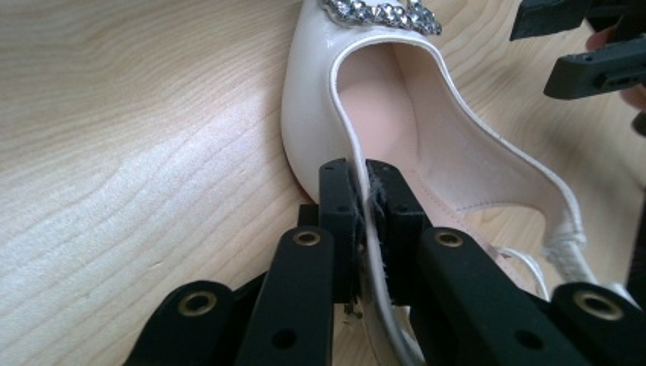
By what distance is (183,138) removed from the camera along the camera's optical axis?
13.0 cm

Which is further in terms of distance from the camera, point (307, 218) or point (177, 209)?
point (177, 209)

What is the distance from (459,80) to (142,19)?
19.2cm

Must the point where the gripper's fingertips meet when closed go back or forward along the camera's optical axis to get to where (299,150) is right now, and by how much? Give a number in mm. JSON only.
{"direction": "forward", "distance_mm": 19}

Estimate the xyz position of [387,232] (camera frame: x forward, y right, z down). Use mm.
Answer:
(84, 16, 12)

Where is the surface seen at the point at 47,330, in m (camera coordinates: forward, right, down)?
(0.096, -0.080, 0.043)

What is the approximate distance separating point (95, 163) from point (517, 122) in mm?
262

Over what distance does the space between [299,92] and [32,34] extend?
9.6 centimetres

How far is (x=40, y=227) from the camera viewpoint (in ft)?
0.333

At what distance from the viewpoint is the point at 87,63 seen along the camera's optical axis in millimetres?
122

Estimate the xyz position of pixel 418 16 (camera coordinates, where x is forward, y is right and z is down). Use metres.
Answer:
(0.138, 0.040, -0.070)

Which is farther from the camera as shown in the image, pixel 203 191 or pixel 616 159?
pixel 616 159

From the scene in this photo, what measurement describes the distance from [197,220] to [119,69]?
0.066 metres

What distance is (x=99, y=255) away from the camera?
0.106 m

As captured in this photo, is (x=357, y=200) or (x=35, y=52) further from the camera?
(x=35, y=52)

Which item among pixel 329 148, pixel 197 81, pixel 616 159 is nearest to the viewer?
pixel 329 148

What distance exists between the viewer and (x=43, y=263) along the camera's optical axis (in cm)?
10.0

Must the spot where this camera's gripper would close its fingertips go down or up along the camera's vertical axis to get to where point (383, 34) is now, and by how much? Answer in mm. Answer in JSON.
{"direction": "up", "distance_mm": 57}

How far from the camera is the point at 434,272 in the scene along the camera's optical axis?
0.065 meters

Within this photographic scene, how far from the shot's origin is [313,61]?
125 millimetres

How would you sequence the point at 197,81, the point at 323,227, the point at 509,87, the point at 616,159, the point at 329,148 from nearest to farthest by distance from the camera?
the point at 323,227
the point at 329,148
the point at 197,81
the point at 509,87
the point at 616,159

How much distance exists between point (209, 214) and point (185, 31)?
0.082 metres

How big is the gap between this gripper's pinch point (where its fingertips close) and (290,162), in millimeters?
43

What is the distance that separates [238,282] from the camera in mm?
123

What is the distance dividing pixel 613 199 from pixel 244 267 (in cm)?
31.5

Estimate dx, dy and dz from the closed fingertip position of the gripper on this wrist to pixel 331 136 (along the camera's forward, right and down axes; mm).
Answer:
(1, -7, -18)

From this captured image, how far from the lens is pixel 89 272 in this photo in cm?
10.4
